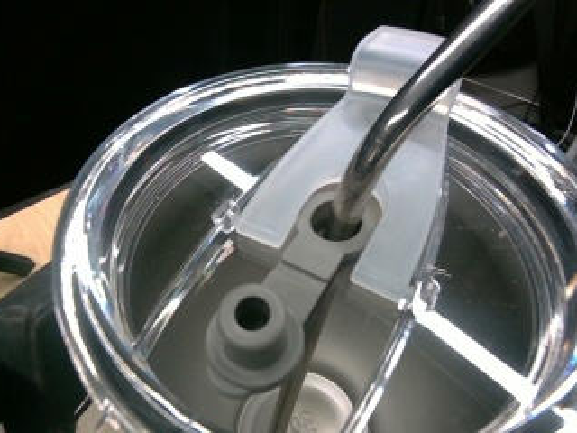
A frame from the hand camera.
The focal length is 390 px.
Prompt: please estimate depth for pixel (464,85)
(in cm) Roughly is fine.
Response: 208 cm.

Prompt: Could you work out the distance between pixel (107,96) and pixel (0,264) (cm)? Roughly is fine.
Response: 95 cm.

Prompt: Please report the distance between the lens and pixel (0,264). (in cm) Roughly is fine.
Response: 40 cm.

Prompt: Does pixel (545,27) or pixel (91,103) sit farther from the camera?
Response: Pixel (545,27).

Prompt: please estimate depth for pixel (572,156)
(in cm) Roughly is fine.
Response: 162 cm.

Prompt: How far does pixel (107,96) lie from the point of view of this shot (cm)? Roughly is fine.
Response: 121 cm.

Prompt: Can you tell how far pixel (260,58) is from the camera (cm)? Roughly is fine.
Response: 165 cm.

